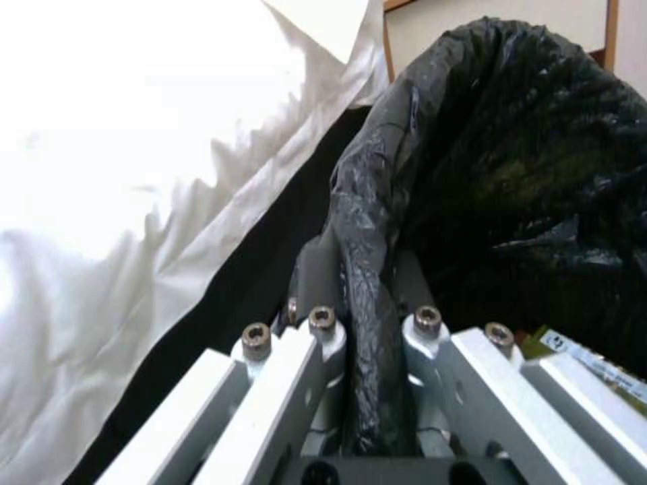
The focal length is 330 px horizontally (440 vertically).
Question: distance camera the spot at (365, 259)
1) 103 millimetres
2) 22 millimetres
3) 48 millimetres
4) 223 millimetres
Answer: 1) 103 millimetres

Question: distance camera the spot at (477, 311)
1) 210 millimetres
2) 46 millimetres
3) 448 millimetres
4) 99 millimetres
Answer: 1) 210 millimetres

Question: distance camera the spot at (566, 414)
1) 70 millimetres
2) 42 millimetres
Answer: 1) 70 millimetres

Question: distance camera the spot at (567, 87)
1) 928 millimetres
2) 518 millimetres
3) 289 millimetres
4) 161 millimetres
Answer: 4) 161 millimetres

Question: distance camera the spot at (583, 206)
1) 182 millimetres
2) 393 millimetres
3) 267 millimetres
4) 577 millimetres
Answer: 1) 182 millimetres

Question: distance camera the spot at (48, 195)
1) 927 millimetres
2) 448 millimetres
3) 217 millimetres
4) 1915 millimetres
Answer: 3) 217 millimetres

